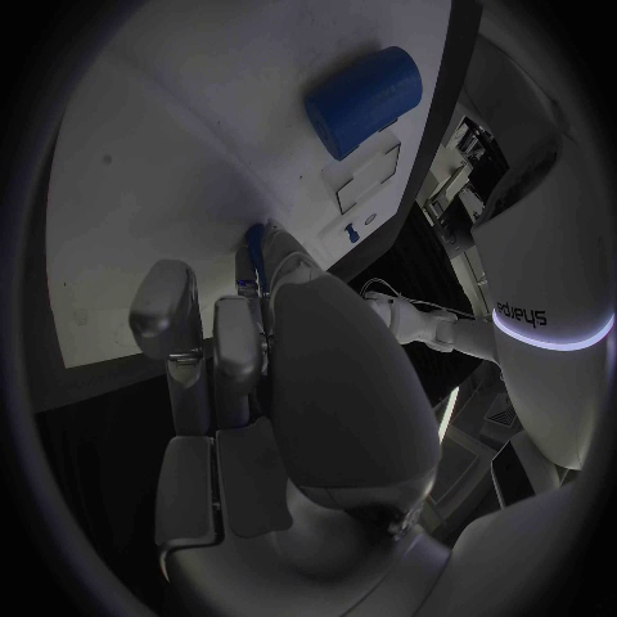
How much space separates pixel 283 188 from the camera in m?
0.119

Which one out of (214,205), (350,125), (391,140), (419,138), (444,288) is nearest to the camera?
(350,125)

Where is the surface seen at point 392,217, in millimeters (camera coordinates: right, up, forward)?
(189, 152, 321)

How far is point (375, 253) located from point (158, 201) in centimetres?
57.3

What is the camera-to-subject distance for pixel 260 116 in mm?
68

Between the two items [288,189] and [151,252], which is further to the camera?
[288,189]

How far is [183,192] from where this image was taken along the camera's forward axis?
0.068 meters

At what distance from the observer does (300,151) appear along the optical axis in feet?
0.323

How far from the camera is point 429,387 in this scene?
3.733 feet

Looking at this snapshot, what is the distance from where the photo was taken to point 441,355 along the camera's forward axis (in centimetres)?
110.2

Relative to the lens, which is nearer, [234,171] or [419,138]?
[234,171]

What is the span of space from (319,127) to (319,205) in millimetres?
85

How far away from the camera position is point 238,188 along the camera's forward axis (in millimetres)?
90

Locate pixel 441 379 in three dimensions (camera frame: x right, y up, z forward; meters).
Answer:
(1.140, -0.475, 1.119)

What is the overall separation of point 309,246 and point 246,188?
0.130m

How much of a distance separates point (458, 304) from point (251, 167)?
159.1 centimetres

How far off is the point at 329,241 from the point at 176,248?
0.639 feet

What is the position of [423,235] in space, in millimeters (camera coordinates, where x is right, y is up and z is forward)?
(934, 448, 1117)

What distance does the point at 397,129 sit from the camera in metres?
0.118

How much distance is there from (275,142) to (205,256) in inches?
3.20

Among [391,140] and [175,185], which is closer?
[175,185]

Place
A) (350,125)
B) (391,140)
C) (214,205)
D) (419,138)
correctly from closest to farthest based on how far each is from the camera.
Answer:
(350,125)
(214,205)
(391,140)
(419,138)

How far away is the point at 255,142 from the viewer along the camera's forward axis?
79 millimetres
